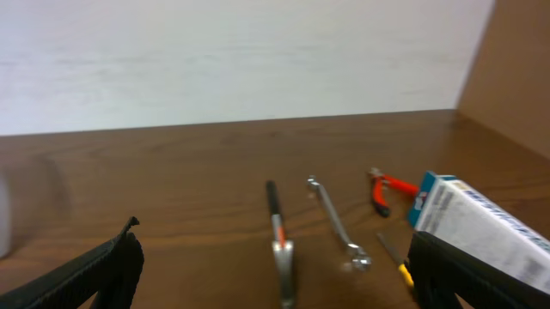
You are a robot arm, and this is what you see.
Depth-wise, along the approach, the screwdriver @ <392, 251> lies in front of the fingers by 16 cm.
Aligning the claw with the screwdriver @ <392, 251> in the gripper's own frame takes 13 cm right and 16 cm down.
